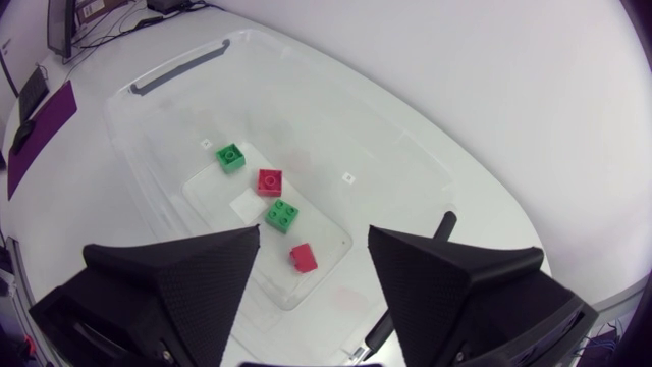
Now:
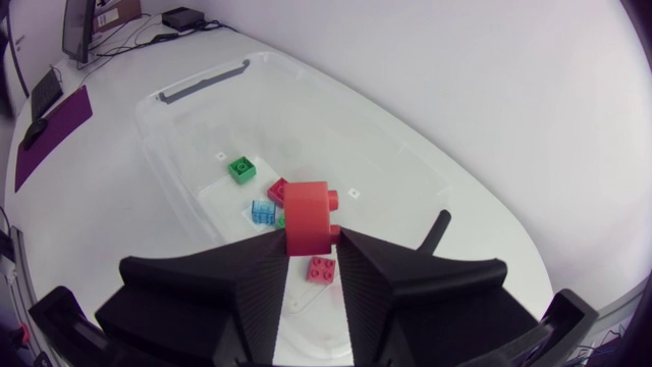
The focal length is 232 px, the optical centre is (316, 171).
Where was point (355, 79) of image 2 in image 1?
[348, 55]
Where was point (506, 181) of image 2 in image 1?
[508, 165]
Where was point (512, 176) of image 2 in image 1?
[514, 160]
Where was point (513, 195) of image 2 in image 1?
[515, 179]
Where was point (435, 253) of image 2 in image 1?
hidden
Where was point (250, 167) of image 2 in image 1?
[239, 156]
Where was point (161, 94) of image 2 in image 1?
[133, 85]
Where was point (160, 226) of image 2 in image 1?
[147, 224]
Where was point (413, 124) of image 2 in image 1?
[410, 103]
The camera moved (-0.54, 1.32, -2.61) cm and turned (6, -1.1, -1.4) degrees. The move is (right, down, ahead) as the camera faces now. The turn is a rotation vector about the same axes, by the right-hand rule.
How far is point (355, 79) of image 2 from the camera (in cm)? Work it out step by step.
Same point in image 1: (348, 55)
Lens distortion: too large to triangulate
Depth ~ 56.5 cm
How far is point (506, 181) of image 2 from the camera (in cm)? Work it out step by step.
Same point in image 1: (508, 165)
Lens distortion: too large to triangulate
Depth ~ 42.9 cm
